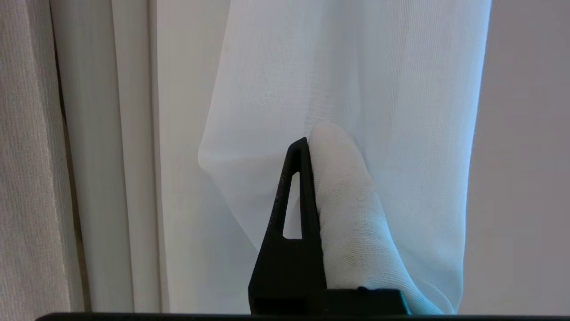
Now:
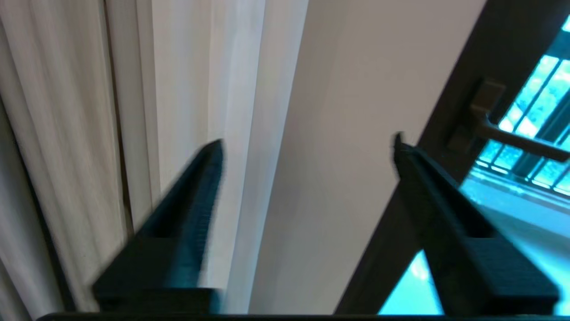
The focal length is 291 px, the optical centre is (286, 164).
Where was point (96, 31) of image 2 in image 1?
[63, 298]
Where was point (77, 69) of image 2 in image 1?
out of view
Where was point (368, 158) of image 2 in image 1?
out of view
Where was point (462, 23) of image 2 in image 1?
out of view
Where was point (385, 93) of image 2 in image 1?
out of view
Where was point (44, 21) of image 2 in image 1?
out of view
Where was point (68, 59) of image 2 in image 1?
out of view
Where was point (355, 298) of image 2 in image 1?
out of view
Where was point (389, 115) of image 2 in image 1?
out of view
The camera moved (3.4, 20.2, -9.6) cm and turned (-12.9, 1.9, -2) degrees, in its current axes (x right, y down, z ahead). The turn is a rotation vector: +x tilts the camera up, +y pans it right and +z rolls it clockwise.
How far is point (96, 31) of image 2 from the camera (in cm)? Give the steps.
In image 1: (63, 298)
Lens distortion: small
Without the rotation = (63, 298) rotated by (12.9, -1.9, 2) degrees = (61, 220)
Disparity in y = 220 - 31 = 189 px
Pixels from centre = 220 - 164 = 56 px
Depth = (focal length × move down - pixels from centre × move ahead) / disparity = (291 × 20.2 - 56 × (-9.6)) / 189 = (5878.2 - (-537.6)) / 189 = 6415.8 / 189 = 33.9 cm
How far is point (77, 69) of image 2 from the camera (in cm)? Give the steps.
In image 1: out of view, so can't triangulate
Estimated depth ≈ 35.7 cm
